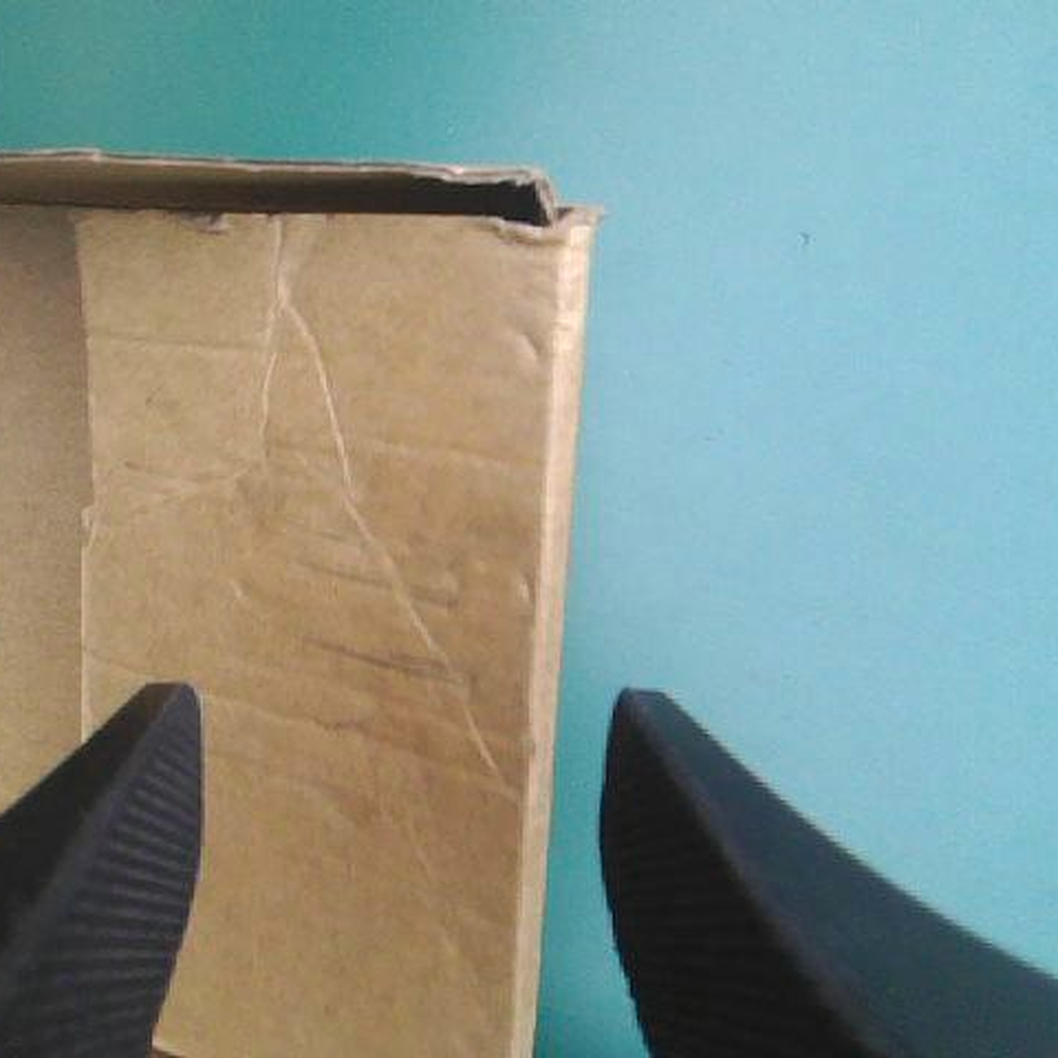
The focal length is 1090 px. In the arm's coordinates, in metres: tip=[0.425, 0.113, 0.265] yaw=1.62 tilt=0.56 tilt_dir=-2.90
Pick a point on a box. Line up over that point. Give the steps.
Box: at (71, 428)
Going straight down, the gripper lands at: (467, 717)
Gap right in the picture: about -0.116 m
Gap up in the picture: about 0.081 m
Picture right, in the arm's axes = (cos(yaw), sin(yaw)) = (cos(1.62), sin(1.62)) = (-0.049, 0.999)
Picture up, in the arm's axes = (-sin(yaw), cos(yaw)) = (-0.999, -0.049)
Move = gap right * picture right + gap up * picture up = -0.116 * (-0.049, 0.999) + 0.081 * (-0.999, -0.049) = (-0.075, -0.120) m
Target = tip + move = (0.425, 0.113) + (-0.075, -0.120) = (0.350, -0.007) m
Length of the move = sqrt((-0.075)^2 + (-0.120)^2) = 0.142 m
Lined up to begin with (within 0.02 m)? 0.142 >= 0.02, so no
